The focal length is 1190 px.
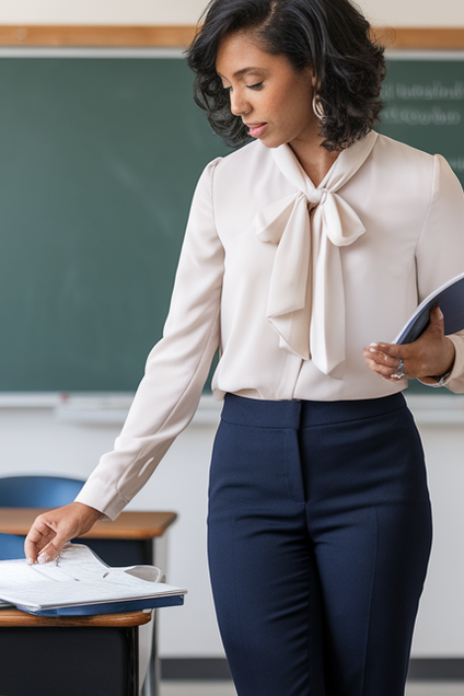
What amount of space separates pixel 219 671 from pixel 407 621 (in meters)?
2.76

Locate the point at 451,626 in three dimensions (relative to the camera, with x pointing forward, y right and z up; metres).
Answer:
(4.33, 0.82, -1.03)

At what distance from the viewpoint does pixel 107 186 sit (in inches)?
174

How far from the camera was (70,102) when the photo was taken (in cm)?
441

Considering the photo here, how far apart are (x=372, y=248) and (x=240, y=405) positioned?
1.00 ft

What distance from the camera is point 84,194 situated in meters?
4.41

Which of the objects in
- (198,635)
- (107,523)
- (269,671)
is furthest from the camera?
(198,635)

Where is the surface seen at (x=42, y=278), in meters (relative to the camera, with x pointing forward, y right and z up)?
(4.40, -0.69, 0.25)

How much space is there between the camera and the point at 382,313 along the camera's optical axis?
1.78m

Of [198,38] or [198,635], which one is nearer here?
[198,38]

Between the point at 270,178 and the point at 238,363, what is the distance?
29cm

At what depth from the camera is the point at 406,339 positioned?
162 centimetres

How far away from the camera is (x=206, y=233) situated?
6.14ft

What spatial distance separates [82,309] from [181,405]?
8.29 feet

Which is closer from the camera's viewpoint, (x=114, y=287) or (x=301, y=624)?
(x=301, y=624)

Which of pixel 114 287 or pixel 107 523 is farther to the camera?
pixel 114 287

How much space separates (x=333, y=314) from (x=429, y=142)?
9.23ft

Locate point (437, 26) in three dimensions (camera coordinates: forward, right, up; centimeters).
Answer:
(440, 74, 114)

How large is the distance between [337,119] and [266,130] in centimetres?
11

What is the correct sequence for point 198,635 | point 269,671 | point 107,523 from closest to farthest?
point 269,671 → point 107,523 → point 198,635

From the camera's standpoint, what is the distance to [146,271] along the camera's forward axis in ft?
14.4

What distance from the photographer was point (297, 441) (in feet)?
5.65

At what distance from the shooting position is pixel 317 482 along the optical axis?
1717mm
